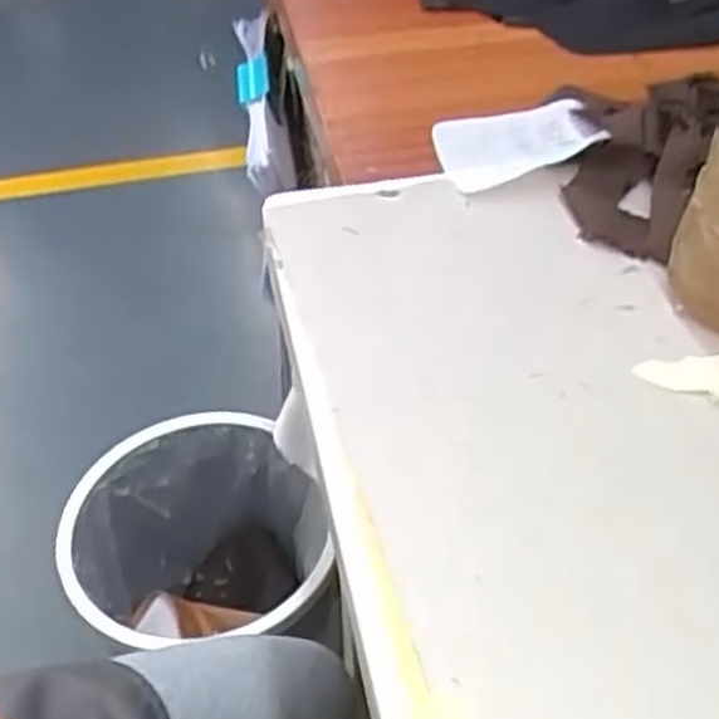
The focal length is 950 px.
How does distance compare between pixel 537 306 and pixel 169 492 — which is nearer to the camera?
pixel 537 306

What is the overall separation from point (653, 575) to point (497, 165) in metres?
0.240

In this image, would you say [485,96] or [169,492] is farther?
[169,492]

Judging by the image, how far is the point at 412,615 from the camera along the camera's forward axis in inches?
11.89

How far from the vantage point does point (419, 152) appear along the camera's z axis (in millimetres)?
485

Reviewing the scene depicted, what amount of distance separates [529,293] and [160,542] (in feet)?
2.406

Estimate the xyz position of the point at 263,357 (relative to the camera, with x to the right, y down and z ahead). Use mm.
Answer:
(-179, -3, 1783)

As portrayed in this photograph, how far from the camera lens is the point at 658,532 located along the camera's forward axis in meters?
0.323

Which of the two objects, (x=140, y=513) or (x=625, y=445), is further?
(x=140, y=513)

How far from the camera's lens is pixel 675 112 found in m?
0.470

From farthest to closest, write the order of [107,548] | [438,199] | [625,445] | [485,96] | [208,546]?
[208,546] > [107,548] > [485,96] > [438,199] > [625,445]

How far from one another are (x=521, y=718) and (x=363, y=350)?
164 mm

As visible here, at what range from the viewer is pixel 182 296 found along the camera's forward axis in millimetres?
1806

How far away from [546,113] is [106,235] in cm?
143.3

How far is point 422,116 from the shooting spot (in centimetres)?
50.8

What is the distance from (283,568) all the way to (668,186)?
26.44 inches

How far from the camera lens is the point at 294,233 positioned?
1.426ft

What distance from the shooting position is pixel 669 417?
36.0 centimetres

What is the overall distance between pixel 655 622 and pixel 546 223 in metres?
0.207

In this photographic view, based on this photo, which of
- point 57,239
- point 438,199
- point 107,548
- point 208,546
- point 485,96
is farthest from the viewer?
point 57,239

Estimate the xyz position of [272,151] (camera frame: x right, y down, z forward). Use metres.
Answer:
(-0.060, -0.143, 0.665)

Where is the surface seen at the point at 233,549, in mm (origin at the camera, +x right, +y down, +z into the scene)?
(-135, 204, 1014)

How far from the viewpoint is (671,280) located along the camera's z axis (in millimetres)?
408
